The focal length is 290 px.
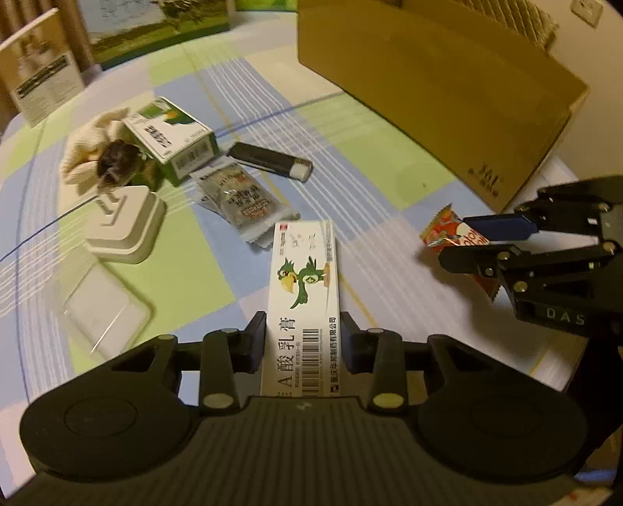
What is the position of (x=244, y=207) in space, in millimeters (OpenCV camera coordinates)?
(-43, -29, 205)

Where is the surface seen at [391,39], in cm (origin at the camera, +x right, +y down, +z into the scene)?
(8.2, -19.5, 21.3)

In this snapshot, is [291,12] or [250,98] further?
[291,12]

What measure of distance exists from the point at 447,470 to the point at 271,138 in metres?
0.287

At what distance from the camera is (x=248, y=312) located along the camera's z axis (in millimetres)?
188

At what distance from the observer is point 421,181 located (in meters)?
0.249

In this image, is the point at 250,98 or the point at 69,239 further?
the point at 250,98

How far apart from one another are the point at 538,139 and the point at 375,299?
0.176 meters

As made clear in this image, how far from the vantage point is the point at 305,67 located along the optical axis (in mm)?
352

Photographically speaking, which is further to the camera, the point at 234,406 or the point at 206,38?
the point at 206,38

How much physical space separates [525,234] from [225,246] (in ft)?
0.696

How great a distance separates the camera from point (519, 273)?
115 mm

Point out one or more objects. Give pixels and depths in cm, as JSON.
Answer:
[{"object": "checked bench", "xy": [382, 187], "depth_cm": 24.4}, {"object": "red candy packet", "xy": [448, 232], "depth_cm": 17.0}, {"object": "long white ointment box", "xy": [302, 296], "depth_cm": 15.1}]

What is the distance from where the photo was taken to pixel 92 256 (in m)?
0.206

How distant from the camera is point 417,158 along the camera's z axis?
0.868 ft

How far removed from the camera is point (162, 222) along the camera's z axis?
8.84 inches

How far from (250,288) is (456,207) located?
18.8 cm

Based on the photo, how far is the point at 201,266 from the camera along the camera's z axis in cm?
20.5
